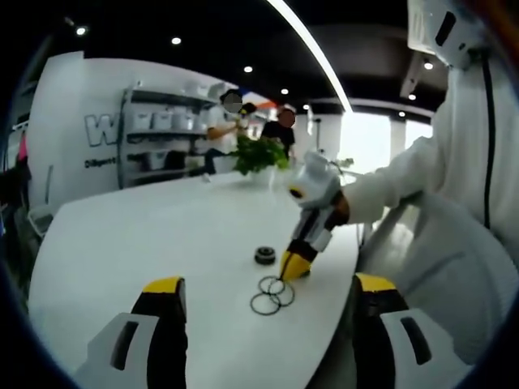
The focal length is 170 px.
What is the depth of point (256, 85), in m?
3.371
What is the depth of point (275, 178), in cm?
134.2
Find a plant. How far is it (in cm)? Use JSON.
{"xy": [258, 154], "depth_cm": 91.9}
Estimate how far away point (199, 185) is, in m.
0.983
